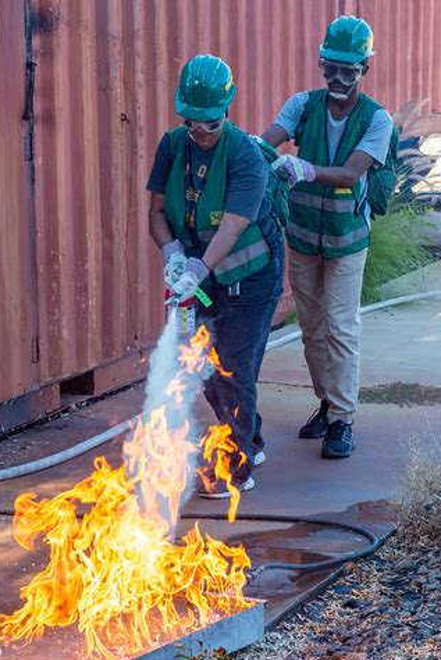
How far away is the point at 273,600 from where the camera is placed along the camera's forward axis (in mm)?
5256

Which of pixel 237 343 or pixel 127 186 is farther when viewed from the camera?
pixel 127 186

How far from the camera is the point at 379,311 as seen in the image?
1133cm

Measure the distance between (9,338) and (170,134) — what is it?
5.50ft

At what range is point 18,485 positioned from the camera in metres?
6.80

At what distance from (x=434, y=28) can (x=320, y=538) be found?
946 cm

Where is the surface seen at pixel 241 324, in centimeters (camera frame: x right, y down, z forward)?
(9, -2, 641)

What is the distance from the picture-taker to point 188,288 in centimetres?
590

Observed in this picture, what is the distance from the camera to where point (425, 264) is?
44.3ft

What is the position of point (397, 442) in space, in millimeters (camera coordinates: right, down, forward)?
(886, 565, 7559)

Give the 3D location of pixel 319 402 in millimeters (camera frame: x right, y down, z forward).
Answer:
(557, 408, 8490)

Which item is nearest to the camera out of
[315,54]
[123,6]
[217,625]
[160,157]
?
[217,625]

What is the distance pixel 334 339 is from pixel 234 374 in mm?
942

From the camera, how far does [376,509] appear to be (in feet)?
21.1

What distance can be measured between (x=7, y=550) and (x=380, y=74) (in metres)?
8.09

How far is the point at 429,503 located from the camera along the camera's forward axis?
6.17 meters

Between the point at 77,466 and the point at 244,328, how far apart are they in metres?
1.23

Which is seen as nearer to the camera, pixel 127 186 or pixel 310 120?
pixel 310 120

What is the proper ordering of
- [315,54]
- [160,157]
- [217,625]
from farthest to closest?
[315,54] → [160,157] → [217,625]

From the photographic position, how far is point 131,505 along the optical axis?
523 cm

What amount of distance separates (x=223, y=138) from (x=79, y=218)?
2198 millimetres

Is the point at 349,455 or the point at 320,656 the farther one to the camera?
the point at 349,455

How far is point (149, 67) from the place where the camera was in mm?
8910
